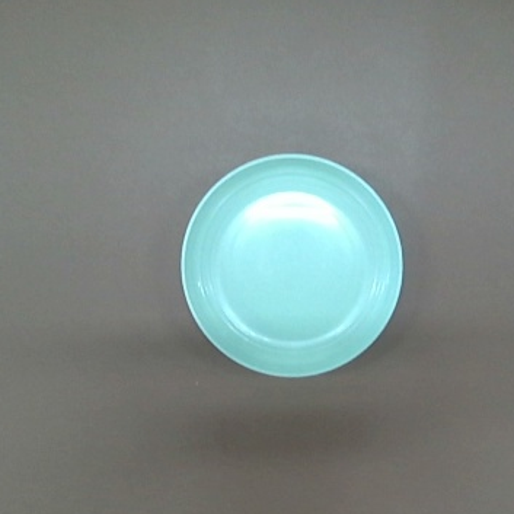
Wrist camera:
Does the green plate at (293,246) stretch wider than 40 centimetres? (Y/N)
N.
